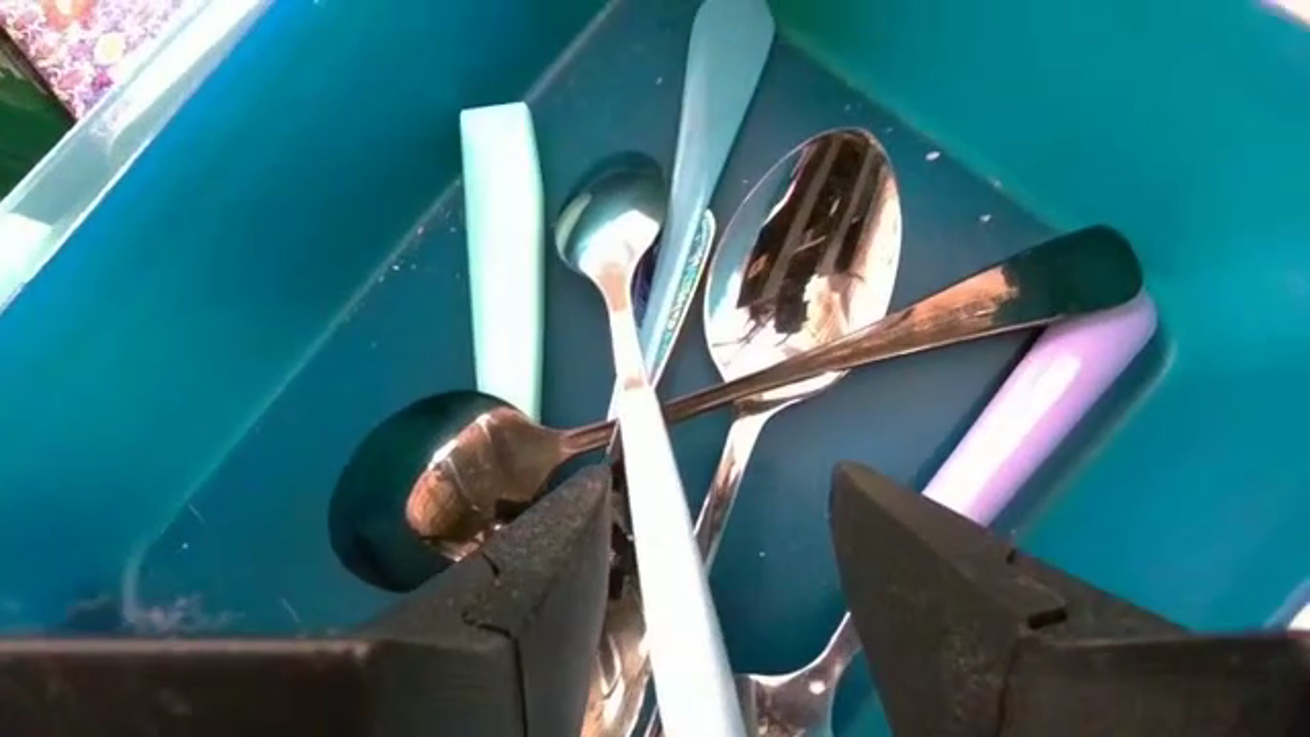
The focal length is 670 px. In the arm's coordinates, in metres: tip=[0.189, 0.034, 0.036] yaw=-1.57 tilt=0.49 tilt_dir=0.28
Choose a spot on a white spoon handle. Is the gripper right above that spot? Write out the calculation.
White spoon handle: at (666, 553)
Spot straight below the gripper: (735, 479)
Offset right in the image ≈ -0.013 m
Offset up in the image ≈ -0.014 m
Image right, in the arm's axes = (cos(yaw), sin(yaw)) = (cos(-1.57), sin(-1.57)) = (0.001, -1.000)
Image up, in the arm's axes = (-sin(yaw), cos(yaw)) = (1.000, 0.001)
Move = offset right × image right + offset up × image up = -0.013 × (0.001, -1.000) + (-0.014) × (1.000, 0.001) = (-0.014, 0.013) m
New position = tip + move = (0.189, 0.034) + (-0.014, 0.013) = (0.175, 0.047) m
Length of the move = √((-0.014)² + 0.013²) = 0.019 m
Lined up (within 0.02 m)? 0.019 < 0.02, so yes
